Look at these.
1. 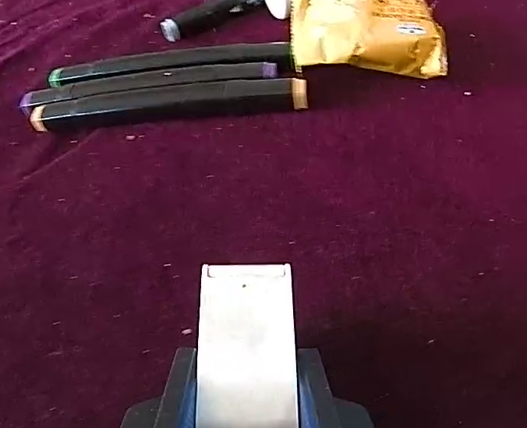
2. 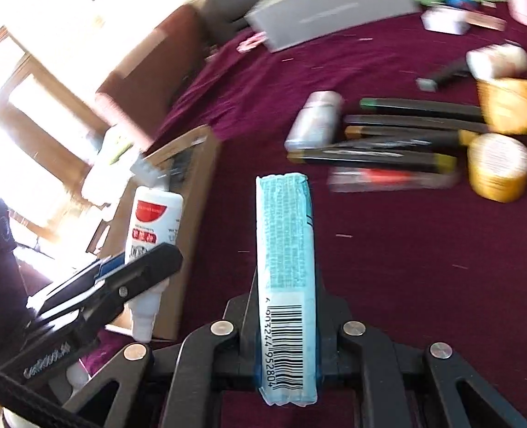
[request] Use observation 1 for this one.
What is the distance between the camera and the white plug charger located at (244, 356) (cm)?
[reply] approx. 11 centimeters
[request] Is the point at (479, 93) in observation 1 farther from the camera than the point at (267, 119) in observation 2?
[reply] no
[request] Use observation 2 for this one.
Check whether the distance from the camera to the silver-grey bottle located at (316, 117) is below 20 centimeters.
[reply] no
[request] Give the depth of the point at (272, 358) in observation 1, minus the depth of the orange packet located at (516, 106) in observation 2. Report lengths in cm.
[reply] -5 centimeters
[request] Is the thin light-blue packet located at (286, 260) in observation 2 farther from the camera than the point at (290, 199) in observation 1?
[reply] no
